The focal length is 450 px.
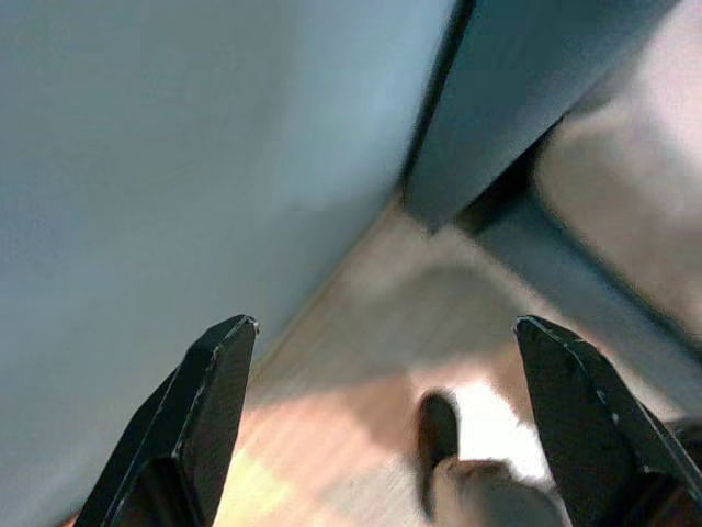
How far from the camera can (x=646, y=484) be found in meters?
0.066

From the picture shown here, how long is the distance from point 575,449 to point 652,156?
0.320 meters

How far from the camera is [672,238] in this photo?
364 mm

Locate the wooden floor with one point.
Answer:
(351,363)

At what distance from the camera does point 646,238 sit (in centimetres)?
39.0

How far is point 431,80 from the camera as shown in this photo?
0.358 meters

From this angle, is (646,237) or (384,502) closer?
(646,237)

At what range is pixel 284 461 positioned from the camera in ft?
2.141

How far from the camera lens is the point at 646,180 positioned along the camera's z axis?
344 mm

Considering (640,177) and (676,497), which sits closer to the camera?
(676,497)

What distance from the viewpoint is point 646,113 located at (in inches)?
12.23

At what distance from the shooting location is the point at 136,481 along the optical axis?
6.4cm

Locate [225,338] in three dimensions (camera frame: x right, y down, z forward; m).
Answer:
(-0.027, 0.016, 0.093)

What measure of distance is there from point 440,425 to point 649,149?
419 mm

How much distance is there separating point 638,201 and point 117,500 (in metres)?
0.412

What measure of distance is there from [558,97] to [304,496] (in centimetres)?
60.9

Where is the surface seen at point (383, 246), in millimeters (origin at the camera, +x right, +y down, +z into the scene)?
(44, -24, 708)

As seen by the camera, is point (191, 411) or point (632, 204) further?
point (632, 204)
